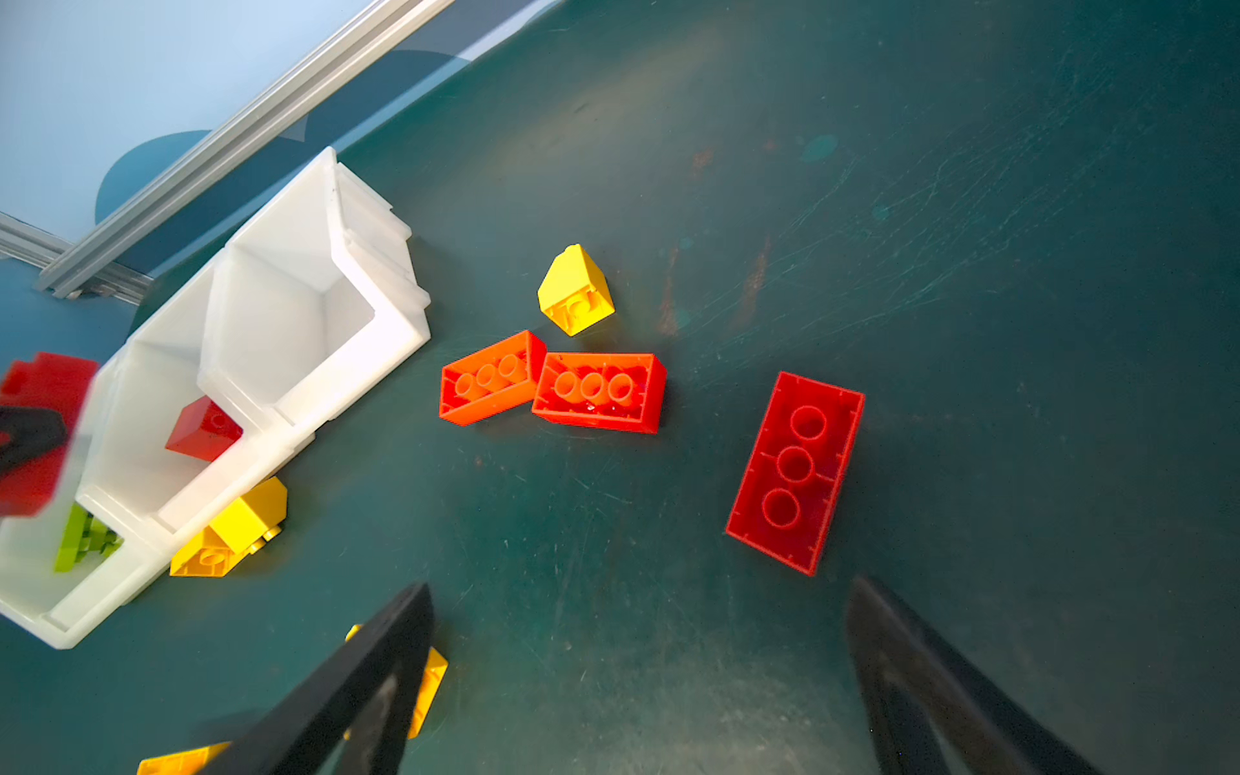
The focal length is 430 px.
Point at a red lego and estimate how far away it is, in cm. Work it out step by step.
Pixel: (803, 450)
Opposite edges: (769, 555), (822, 383)
Span in pixels = sqrt((822 - 769)^2 + (555 - 383)^2) = 180 px
Physical span ≈ 6.4 cm
Distance = focal length * physical span / span in pixels = 430 * 6.4 / 180 = 15.3 cm
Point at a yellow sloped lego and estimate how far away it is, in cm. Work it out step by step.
Pixel: (575, 297)
Opposite edges: (551, 265), (596, 322)
Span in pixels = sqrt((596 - 551)^2 + (322 - 265)^2) = 73 px
Physical span ≈ 4.0 cm
Distance = focal length * physical span / span in pixels = 430 * 4.0 / 73 = 23.6 cm
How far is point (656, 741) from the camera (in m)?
0.17
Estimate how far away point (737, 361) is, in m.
0.21
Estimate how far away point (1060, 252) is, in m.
0.17
